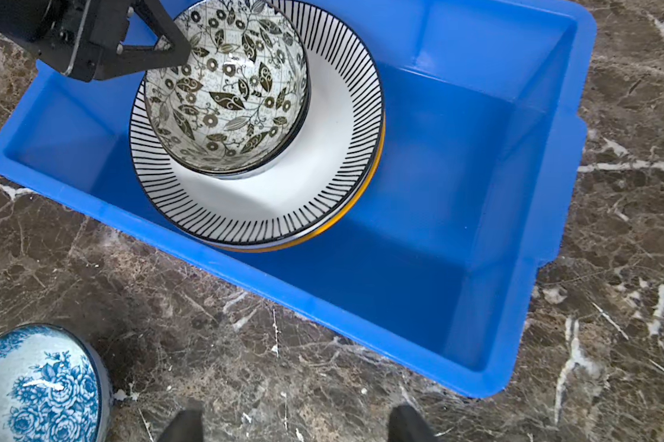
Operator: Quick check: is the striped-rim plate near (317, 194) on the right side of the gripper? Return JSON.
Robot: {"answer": true}
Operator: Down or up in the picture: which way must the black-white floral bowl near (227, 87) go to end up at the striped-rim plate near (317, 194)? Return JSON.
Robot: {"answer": "down"}
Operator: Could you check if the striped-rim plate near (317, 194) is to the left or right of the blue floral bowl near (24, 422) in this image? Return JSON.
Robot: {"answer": "right"}
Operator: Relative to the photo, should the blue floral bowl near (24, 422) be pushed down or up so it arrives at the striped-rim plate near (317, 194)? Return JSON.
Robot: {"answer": "up"}
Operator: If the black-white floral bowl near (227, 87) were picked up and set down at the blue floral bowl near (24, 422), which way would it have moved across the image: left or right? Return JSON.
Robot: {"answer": "left"}
